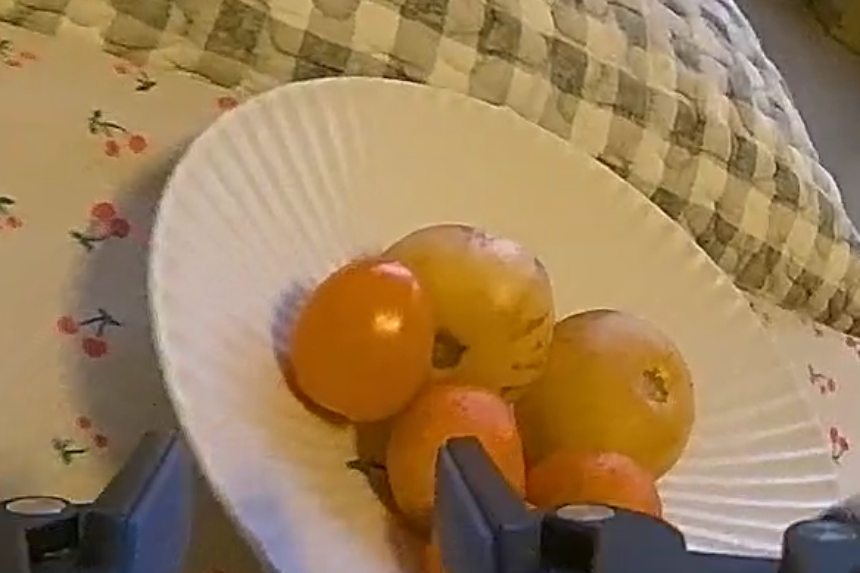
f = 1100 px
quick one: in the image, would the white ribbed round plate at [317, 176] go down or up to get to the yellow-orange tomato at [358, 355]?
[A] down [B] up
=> A
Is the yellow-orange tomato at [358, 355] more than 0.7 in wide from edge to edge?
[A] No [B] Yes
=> B
